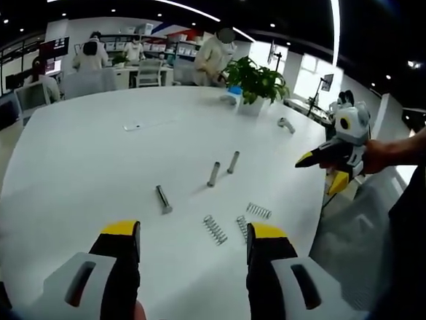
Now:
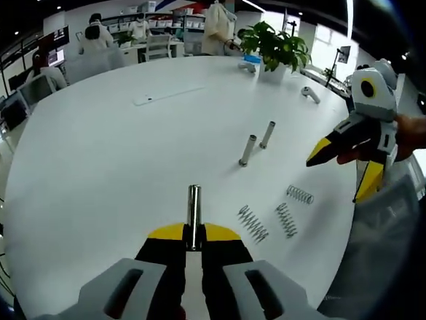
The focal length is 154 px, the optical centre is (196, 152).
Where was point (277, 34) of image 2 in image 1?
[257, 69]
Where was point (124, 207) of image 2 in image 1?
[113, 211]
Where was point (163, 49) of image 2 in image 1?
[153, 75]
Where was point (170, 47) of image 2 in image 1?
[160, 73]
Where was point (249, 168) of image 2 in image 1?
[215, 188]
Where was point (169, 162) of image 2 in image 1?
[150, 180]
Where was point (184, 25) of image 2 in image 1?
[176, 51]
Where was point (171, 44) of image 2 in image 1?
[162, 70]
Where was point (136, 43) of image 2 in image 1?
[129, 65]
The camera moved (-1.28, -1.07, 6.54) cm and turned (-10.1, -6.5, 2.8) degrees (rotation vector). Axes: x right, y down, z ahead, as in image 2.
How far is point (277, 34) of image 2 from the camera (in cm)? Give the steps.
Match in image 1: (257, 69)
Lens distortion: too large to triangulate
Estimated depth ≈ 50.5 cm
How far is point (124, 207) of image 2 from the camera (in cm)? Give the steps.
Match in image 1: (113, 211)
Lens distortion: too large to triangulate
Estimated depth ≈ 18.5 cm
